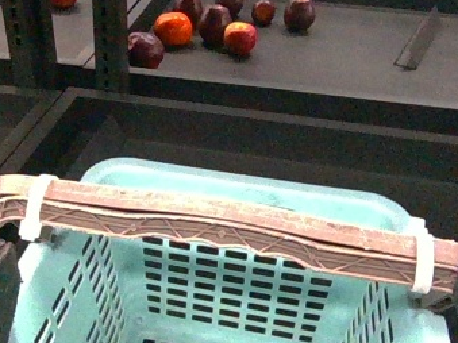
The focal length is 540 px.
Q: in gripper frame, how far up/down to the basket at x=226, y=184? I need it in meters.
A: down 0.207
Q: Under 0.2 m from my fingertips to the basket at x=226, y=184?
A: No
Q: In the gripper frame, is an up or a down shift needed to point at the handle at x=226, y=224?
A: down
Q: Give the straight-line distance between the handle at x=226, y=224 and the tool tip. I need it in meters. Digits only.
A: 0.173
